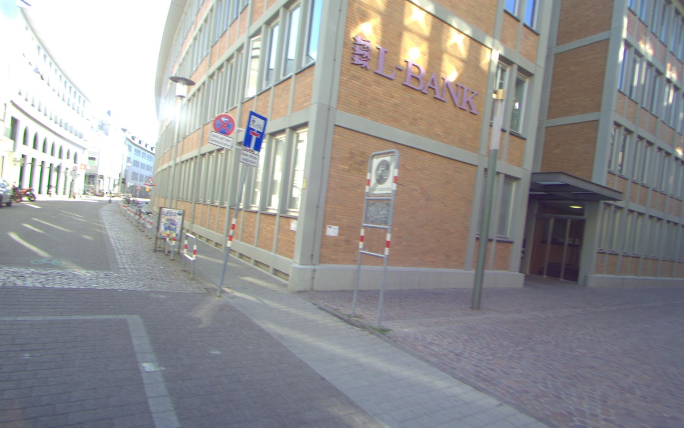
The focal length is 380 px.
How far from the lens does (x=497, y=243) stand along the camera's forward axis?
1148 centimetres

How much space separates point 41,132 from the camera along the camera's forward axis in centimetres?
4418

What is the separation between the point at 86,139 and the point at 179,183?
189 feet

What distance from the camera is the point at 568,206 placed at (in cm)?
1724

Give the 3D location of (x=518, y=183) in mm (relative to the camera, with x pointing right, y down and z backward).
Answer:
(5702, -943, -12061)

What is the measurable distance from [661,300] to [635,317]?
6.02 m

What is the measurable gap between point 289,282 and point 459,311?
3469 mm

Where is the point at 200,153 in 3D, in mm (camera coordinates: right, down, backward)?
(-6044, -2456, -16203)

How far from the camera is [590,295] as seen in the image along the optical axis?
40.2 ft

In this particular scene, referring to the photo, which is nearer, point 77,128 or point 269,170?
point 269,170

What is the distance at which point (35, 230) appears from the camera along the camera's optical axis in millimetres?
11574

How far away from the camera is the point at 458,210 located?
10431mm

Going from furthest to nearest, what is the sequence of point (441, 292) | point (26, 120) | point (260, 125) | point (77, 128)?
point (77, 128) → point (26, 120) → point (441, 292) → point (260, 125)

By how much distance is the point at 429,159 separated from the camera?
9640 mm

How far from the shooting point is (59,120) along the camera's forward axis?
5094 cm

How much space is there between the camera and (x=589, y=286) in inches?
579

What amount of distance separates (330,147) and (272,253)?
2.87m

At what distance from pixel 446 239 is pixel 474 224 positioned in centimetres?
112

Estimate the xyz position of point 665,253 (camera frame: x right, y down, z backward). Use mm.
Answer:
(17254, 2038, -19672)

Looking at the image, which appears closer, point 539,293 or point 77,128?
point 539,293

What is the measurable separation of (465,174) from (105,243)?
10.5 meters

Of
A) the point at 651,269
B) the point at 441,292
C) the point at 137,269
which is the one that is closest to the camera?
the point at 137,269

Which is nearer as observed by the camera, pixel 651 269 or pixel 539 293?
pixel 539 293
